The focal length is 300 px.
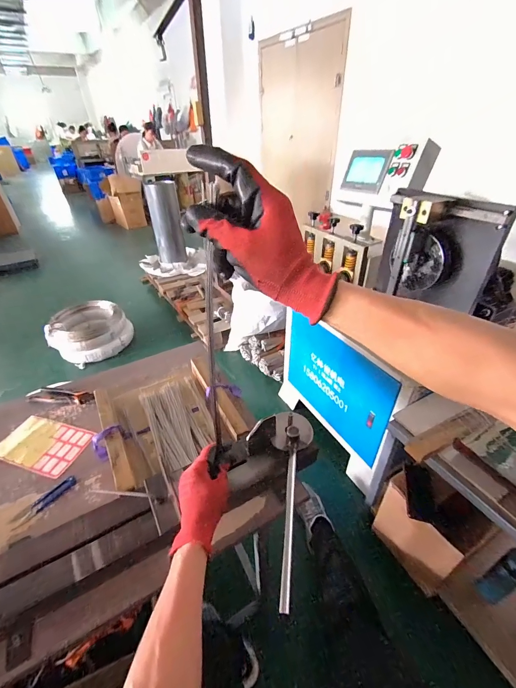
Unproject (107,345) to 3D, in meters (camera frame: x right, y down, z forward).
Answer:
(-0.897, 0.010, 1.807)

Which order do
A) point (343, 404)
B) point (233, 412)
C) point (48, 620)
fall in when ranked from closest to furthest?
point (48, 620), point (233, 412), point (343, 404)

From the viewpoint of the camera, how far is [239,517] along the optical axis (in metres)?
0.860

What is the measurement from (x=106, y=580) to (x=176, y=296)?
1.867 metres

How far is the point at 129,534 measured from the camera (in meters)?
0.484

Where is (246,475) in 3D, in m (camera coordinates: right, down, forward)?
(-0.022, 0.247, 0.568)

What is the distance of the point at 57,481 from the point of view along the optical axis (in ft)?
1.993

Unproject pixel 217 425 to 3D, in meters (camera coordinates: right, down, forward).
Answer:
(-0.062, 0.127, 0.473)

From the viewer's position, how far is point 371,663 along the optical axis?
798mm

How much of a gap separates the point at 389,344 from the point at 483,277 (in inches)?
27.45

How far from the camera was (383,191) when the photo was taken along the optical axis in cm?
105.3

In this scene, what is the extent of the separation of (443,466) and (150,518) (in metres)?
0.684

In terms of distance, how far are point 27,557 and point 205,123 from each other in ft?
6.403

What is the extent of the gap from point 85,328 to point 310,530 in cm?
165.4

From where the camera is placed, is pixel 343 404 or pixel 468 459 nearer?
pixel 468 459

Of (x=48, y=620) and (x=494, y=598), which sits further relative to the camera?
(x=494, y=598)

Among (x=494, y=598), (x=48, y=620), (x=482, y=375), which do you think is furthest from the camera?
(x=494, y=598)

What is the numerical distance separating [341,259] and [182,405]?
0.769 meters

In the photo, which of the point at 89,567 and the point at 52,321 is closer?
the point at 89,567

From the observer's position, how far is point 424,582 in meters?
0.875

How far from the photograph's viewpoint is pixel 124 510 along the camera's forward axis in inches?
20.05

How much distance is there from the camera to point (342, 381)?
1.149m

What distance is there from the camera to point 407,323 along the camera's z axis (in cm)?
26.6
